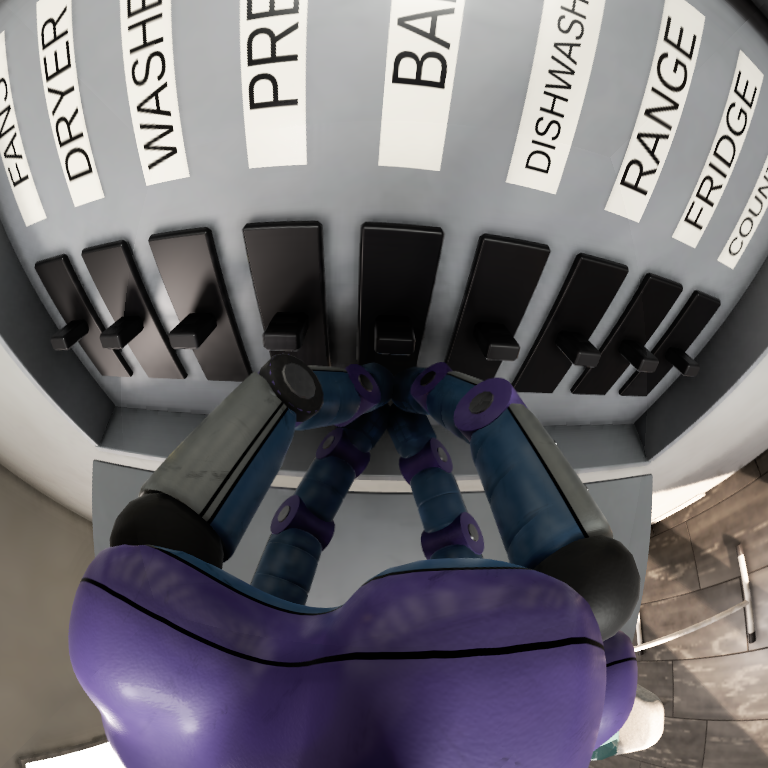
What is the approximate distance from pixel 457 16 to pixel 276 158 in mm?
87

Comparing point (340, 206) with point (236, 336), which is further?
point (236, 336)

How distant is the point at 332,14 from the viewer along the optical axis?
61mm

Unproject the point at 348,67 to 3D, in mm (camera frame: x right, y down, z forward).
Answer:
(-12, -110, 79)

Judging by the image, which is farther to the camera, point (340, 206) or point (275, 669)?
point (340, 206)

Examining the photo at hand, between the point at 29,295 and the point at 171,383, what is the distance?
0.13 meters

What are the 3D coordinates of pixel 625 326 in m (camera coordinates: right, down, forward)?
(0.148, -0.035, 0.166)

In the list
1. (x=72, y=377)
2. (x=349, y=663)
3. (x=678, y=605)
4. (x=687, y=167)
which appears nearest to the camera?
(x=349, y=663)

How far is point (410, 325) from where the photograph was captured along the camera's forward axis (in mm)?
159

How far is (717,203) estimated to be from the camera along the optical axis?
0.10 metres

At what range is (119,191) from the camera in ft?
0.34

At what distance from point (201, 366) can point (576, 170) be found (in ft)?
0.76

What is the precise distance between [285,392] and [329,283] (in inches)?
3.26

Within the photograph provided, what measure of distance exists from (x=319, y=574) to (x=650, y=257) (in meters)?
0.29

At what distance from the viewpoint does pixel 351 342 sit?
18.9 centimetres

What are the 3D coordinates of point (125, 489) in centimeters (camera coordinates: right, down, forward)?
(-21.4, 8.7, 21.0)

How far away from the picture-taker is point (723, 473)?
642 millimetres

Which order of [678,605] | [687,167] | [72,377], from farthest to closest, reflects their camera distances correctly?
[678,605], [72,377], [687,167]

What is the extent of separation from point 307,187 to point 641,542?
14.73 inches

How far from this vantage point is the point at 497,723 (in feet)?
0.05

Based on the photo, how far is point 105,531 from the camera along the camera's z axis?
19.9 cm

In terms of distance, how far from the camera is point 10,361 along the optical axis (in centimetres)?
22.8

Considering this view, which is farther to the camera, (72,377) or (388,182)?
(72,377)
